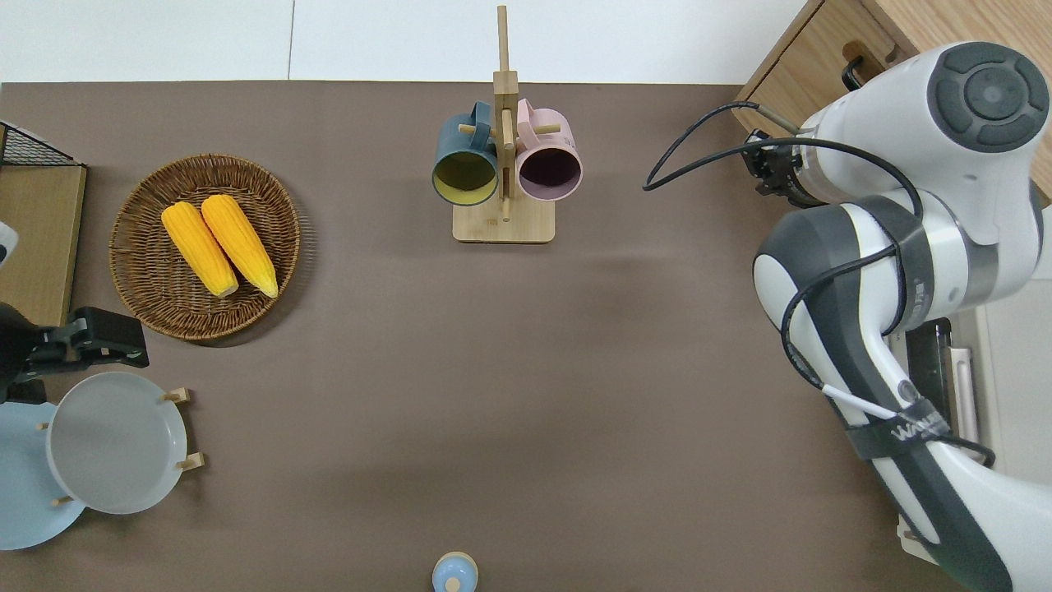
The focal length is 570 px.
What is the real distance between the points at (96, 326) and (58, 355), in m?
0.036
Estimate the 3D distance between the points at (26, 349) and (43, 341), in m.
0.016
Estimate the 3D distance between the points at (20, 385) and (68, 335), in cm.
12.1
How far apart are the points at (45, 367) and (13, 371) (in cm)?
3.7
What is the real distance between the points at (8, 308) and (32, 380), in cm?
14.0
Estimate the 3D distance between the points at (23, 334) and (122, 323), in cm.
6.8
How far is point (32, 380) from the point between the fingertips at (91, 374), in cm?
4.4
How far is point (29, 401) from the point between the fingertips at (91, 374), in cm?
4.7
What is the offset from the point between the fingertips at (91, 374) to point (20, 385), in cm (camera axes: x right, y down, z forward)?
-4.0, 0.5, -2.7
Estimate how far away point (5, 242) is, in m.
0.354
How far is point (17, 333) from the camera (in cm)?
39.2
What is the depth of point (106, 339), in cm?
43.2
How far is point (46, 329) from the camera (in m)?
0.420
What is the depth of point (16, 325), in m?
0.394
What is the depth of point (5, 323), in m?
0.384
